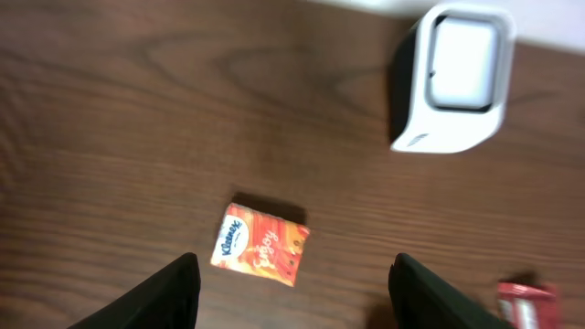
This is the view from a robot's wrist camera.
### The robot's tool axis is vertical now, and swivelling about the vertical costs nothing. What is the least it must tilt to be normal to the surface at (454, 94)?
18°

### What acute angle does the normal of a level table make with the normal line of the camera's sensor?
13°

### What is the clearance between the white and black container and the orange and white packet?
11.9 cm

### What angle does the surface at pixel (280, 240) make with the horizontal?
14°

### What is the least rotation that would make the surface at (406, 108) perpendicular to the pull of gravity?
83°

